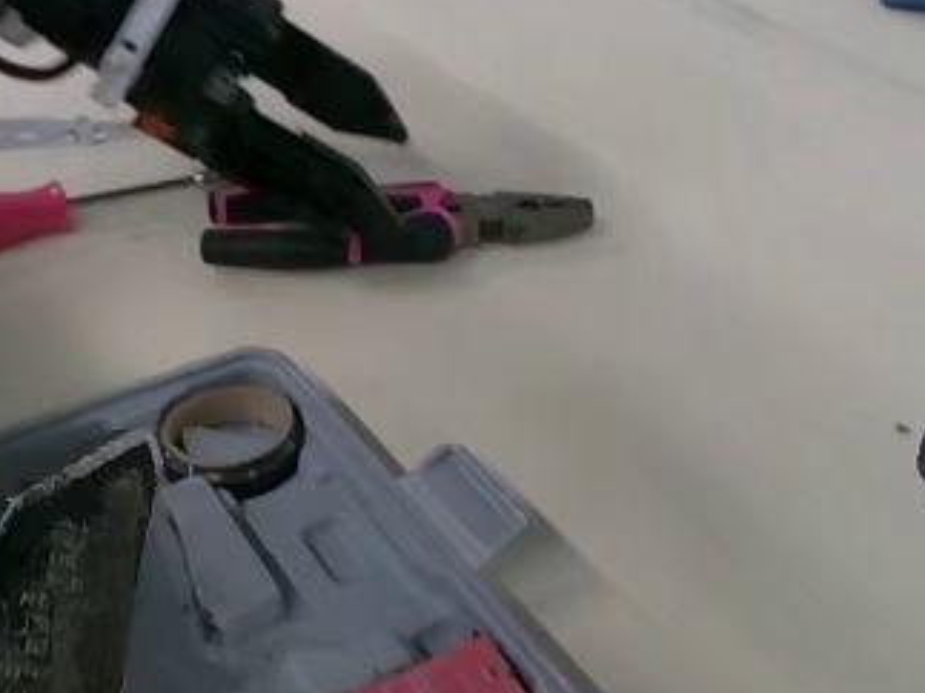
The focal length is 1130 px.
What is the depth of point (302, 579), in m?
0.29
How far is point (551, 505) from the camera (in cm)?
33.3
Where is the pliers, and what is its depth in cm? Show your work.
Pixel: (264, 227)
Opposite edges: (206, 231), (590, 219)
Span in pixels = sqrt((590 - 206)**2 + (231 - 219)**2) = 384 px
Actual span ~ 15.1 cm
Distance from the camera = focal length * actual span / span in pixels = 1130 * 15.1 / 384 = 44.4 cm
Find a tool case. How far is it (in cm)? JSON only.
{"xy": [347, 577], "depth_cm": 29.5}
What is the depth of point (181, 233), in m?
0.45
